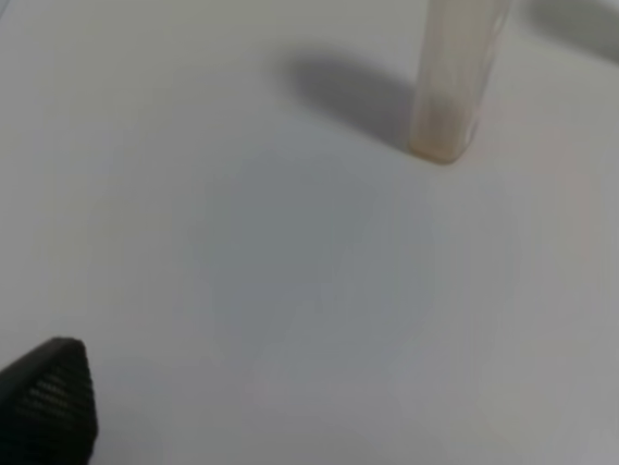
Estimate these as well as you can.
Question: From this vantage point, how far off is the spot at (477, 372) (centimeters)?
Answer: Measured from the camera, the spot at (477, 372) is 33.8 cm away.

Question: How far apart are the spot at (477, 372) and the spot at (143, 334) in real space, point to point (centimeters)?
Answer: The spot at (477, 372) and the spot at (143, 334) are 17.5 cm apart.

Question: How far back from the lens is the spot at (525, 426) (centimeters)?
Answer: The spot at (525, 426) appears at a camera distance of 32.0 cm.

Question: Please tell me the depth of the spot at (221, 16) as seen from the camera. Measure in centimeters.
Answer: From the lens, the spot at (221, 16) is about 54.2 cm away.

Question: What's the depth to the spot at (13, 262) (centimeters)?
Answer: In camera coordinates, the spot at (13, 262) has a depth of 38.5 cm.

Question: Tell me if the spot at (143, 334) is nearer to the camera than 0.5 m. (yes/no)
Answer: yes

